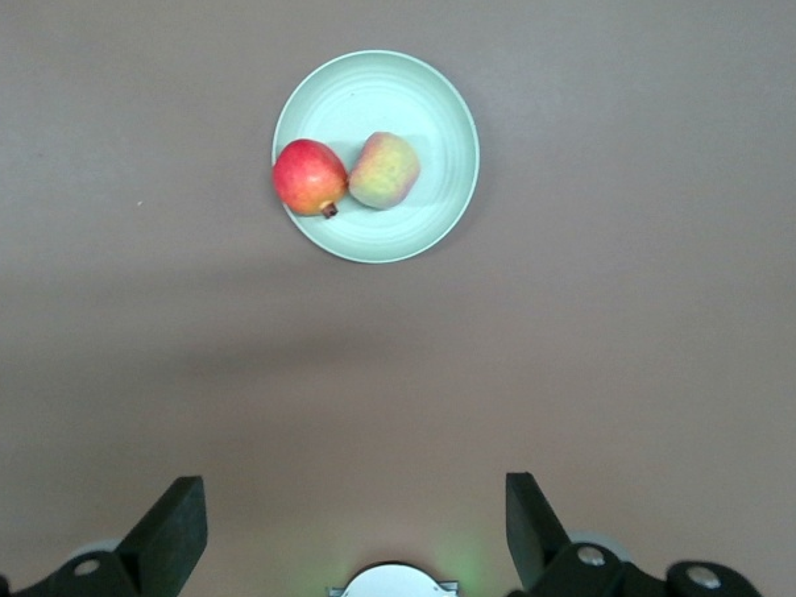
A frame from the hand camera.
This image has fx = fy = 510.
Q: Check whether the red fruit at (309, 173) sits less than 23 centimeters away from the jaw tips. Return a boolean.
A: false
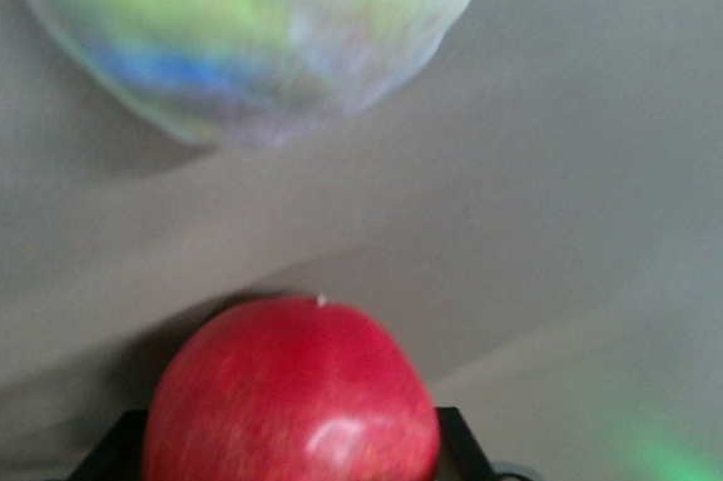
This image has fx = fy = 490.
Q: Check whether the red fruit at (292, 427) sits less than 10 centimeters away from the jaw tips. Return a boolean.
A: true
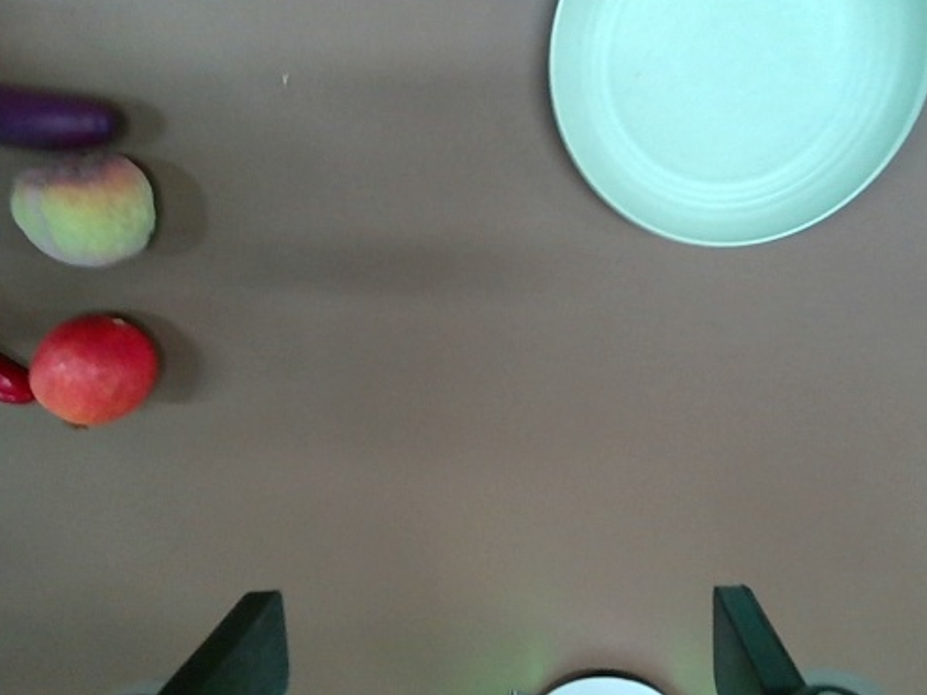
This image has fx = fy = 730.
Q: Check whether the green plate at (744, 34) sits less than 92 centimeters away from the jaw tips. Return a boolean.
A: true
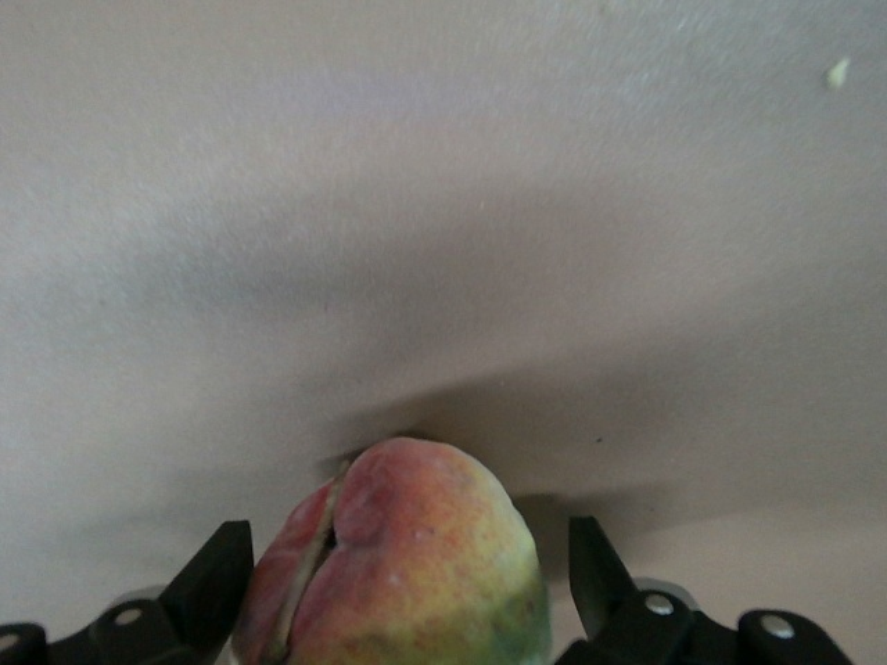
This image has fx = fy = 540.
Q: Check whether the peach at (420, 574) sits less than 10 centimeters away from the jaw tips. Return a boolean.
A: true
